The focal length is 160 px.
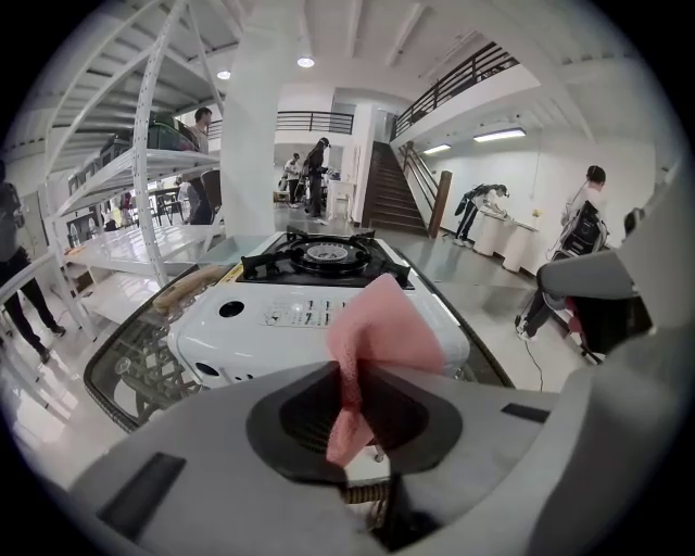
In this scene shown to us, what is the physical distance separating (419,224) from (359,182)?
144.5 cm

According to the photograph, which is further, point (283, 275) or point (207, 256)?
point (207, 256)

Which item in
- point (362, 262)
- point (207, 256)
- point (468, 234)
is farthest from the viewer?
point (468, 234)

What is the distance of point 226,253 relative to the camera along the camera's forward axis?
398 millimetres

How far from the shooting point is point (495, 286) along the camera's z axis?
57.70 inches

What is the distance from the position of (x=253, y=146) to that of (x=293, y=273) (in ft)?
2.910

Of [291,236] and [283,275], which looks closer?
[283,275]

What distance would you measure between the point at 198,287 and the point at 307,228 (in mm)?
2455

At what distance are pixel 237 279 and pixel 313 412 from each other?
0.163m

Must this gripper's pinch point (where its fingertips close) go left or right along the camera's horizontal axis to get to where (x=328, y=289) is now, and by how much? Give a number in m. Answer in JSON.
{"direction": "left", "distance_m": 0.030}

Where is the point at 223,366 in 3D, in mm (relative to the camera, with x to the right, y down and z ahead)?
(-93, 65, 95)

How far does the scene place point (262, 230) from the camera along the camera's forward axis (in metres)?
0.892

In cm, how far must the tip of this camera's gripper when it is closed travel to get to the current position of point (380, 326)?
2.5

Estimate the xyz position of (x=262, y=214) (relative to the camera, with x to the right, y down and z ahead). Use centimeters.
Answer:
(-50.9, -38.2, 85.7)

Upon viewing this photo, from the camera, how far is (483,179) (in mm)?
2562

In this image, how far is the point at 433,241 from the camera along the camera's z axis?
2651 millimetres

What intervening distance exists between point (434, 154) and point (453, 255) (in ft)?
12.963

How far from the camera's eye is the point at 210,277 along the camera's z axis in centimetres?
23.1

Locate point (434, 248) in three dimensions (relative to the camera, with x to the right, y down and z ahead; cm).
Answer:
(131.2, -47.7, 230.3)

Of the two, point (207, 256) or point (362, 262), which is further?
point (207, 256)

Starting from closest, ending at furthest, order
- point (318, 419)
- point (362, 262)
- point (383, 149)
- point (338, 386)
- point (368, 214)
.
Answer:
1. point (318, 419)
2. point (338, 386)
3. point (362, 262)
4. point (368, 214)
5. point (383, 149)

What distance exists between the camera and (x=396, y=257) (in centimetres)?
29.2

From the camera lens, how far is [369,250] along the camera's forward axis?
0.986 feet

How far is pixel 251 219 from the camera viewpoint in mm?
792

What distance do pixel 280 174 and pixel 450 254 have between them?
220.75 inches

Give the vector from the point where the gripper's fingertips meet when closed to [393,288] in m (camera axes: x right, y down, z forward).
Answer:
(0.028, -0.046, 0.019)

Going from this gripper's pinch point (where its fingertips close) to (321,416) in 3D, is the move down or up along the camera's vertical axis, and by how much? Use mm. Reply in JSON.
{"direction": "down", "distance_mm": 27}
